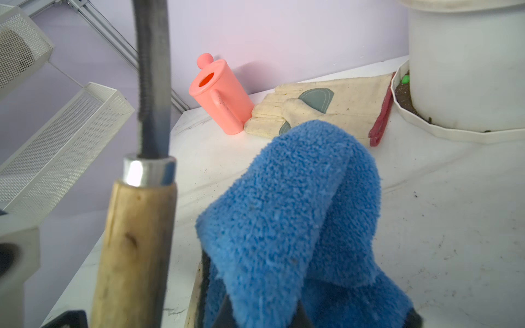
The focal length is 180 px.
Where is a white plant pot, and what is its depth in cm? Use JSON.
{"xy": [467, 37], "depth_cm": 13.0}
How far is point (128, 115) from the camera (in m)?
0.47
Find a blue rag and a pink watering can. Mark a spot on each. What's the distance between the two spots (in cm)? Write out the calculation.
Blue rag: pixel (287, 231), depth: about 6.4 cm
Pink watering can: pixel (217, 91), depth: about 33.7 cm
Offset in the image plane: about 16.5 cm
Depth offset = 33.7 - 6.4 = 27.3 cm
Total distance = sqrt(offset in the image plane^2 + depth offset^2) = sqrt(16.5^2 + 27.3^2) = 31.9 cm
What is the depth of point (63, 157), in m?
0.36
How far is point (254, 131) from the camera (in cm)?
36.2
